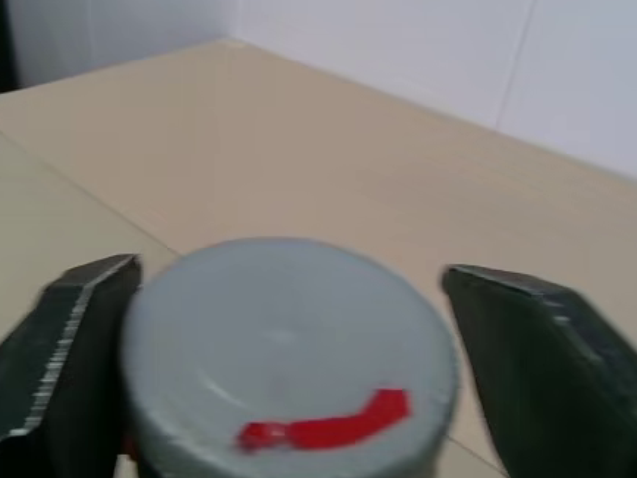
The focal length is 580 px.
The camera is separated from the point at column 264, row 280 by 8 cm.
The segment joining the lid at column 289, row 373 and the point at column 264, row 280 has a length of 2 cm.
Relative to the camera, the lid at column 289, row 373 sits at a depth of 7 cm.
